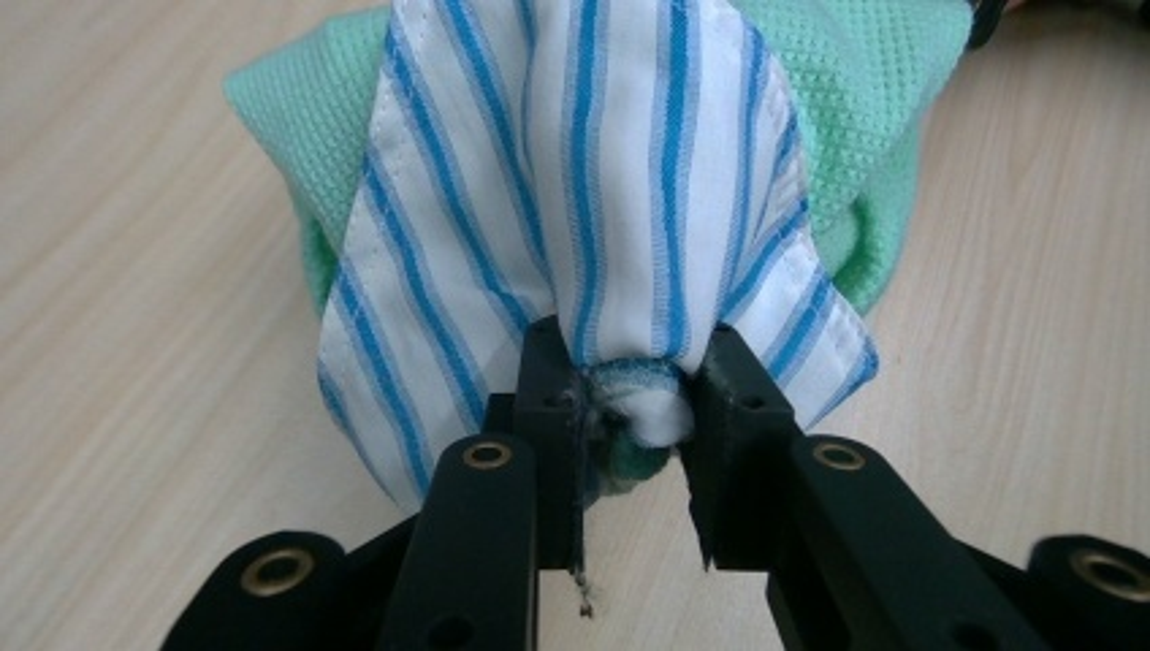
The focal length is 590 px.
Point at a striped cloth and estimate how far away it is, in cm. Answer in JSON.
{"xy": [581, 193], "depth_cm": 8.3}
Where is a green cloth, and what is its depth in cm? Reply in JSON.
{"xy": [869, 50], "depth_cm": 9.8}
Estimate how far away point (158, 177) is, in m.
0.204
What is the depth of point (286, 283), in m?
0.194
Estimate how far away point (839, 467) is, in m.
0.069
